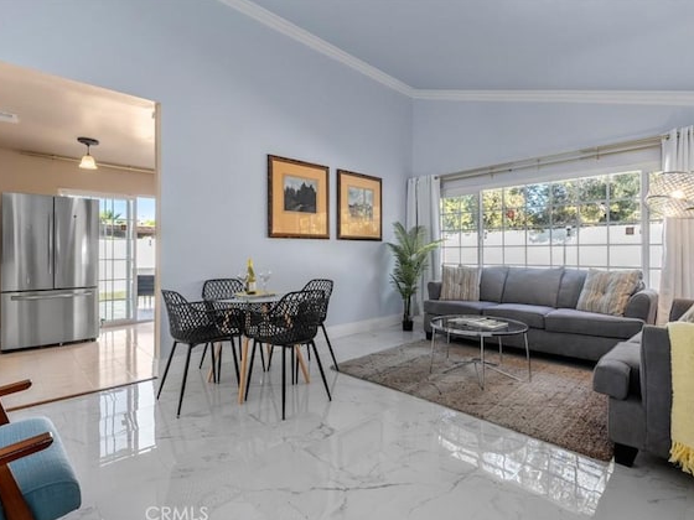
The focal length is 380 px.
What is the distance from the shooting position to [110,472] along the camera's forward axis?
1891 millimetres

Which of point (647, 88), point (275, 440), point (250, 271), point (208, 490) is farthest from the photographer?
point (647, 88)

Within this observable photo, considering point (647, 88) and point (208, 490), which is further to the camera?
point (647, 88)

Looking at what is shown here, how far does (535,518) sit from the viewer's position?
1599mm

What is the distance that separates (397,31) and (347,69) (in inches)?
42.1

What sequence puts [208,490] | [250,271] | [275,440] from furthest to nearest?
1. [250,271]
2. [275,440]
3. [208,490]

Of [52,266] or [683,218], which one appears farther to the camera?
[52,266]

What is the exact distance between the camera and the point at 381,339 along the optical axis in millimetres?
4731

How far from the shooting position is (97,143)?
4851 millimetres

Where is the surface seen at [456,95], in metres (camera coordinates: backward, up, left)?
(-5.48, 2.37, -1.58)

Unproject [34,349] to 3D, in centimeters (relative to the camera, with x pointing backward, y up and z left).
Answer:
(-440, -107, 373)

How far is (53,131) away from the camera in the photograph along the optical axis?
14.3 feet

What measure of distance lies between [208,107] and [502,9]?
2.79 metres

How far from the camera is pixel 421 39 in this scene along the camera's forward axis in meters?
4.11

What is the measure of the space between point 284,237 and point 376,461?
2764 millimetres

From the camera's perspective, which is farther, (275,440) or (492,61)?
(492,61)

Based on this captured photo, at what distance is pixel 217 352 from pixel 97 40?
2744mm

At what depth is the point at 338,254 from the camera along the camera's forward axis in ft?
16.1

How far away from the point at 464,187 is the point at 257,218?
10.3 ft

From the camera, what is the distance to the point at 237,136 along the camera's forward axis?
3.84m

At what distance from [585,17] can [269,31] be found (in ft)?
9.88

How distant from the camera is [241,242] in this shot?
3889 mm

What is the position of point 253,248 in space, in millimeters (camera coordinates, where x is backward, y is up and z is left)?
(-3992, 125, 1001)
